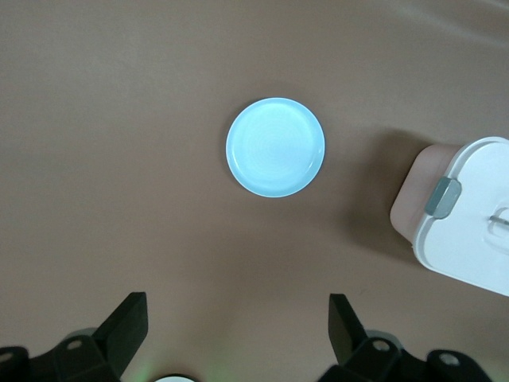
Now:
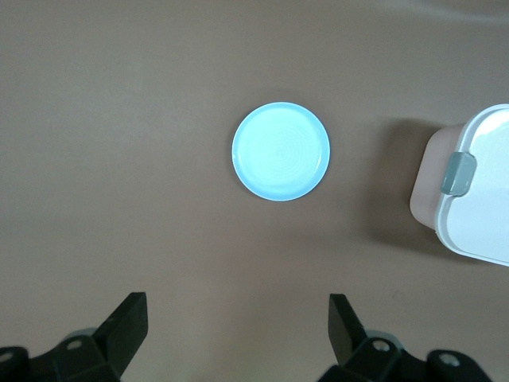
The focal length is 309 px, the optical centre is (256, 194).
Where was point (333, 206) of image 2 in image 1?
[319, 206]
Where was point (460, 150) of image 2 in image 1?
[449, 175]
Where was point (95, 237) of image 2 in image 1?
[72, 212]
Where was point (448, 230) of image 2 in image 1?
[425, 248]
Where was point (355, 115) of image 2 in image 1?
[354, 120]
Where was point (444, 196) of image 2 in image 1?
[427, 217]
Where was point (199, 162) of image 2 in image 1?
[190, 148]
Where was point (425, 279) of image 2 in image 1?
[391, 281]
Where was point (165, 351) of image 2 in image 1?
hidden
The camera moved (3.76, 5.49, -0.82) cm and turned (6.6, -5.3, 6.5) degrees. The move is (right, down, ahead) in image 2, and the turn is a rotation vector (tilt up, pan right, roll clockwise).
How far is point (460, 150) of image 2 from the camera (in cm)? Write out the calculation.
In image 1: (449, 175)
Lens distortion: small
With the camera's turn undone = (449, 175) rotated by (-6.6, 5.3, -6.5) degrees = (489, 186)
Shift in y = 186 − 150 = 36 px
Pixels from centre = 186 − 194 = -8 px
Depth = (focal length × move down − pixels from centre × move ahead) ÷ shift = (309 × 5.49 − (-8) × (-0.82)) ÷ 36 = (1696.41 − 6.56) ÷ 36 = 1689.85 ÷ 36 = 46.9 cm
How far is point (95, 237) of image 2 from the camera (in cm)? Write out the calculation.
In image 1: (72, 212)
Lens distortion: small
With the camera's turn undone = (72, 212) rotated by (-6.6, 5.3, -6.5) degrees = (111, 265)
Shift in y = 265 − 237 = 28 px
Pixels from centre = 265 − 194 = 71 px
Depth = (focal length × move down − pixels from centre × move ahead) ÷ shift = (309 × 5.49 − 71 × (-0.82)) ÷ 28 = (1696.41 − (-58.22)) ÷ 28 = 1754.63 ÷ 28 = 62.7 cm
